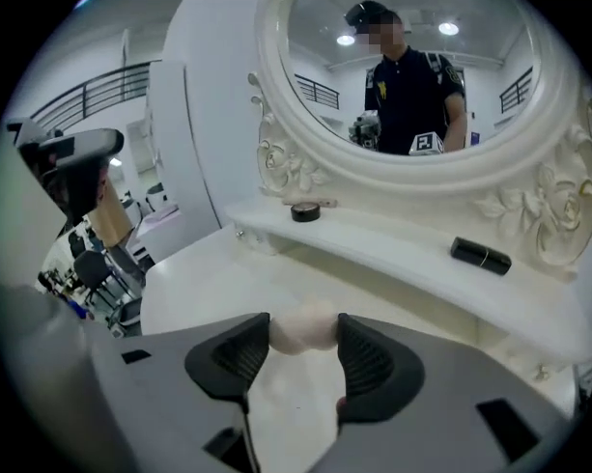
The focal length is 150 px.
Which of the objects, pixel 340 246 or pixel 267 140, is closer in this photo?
pixel 340 246

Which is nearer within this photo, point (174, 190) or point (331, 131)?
point (331, 131)

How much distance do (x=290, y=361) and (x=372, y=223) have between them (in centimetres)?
21.5

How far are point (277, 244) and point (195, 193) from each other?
110.3 cm

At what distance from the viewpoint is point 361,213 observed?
0.777ft

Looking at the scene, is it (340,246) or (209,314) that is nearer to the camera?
(340,246)

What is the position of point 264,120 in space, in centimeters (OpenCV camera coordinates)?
(-7.5, -26.6, 28.3)

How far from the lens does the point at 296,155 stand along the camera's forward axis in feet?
0.94

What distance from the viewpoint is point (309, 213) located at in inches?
8.92

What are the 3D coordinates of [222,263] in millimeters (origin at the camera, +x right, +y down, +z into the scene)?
(-176, 63, 329)

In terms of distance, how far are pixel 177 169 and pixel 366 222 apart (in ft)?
4.26

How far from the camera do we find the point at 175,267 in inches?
13.54

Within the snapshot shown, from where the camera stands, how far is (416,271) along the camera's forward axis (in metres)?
0.11

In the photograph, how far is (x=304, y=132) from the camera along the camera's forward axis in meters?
0.23

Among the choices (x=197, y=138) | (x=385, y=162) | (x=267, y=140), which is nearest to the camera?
(x=385, y=162)

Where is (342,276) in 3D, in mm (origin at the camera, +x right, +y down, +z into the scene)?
(79, 69, 238)

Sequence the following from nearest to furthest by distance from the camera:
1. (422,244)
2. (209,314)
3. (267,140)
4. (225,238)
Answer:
1. (422,244)
2. (209,314)
3. (267,140)
4. (225,238)

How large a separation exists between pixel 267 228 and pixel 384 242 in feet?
0.59

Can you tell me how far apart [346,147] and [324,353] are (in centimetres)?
28.4

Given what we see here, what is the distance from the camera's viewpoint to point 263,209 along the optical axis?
1.037ft

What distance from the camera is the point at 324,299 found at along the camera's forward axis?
0.21 meters

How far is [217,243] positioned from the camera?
417mm

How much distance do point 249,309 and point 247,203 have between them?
28.0cm
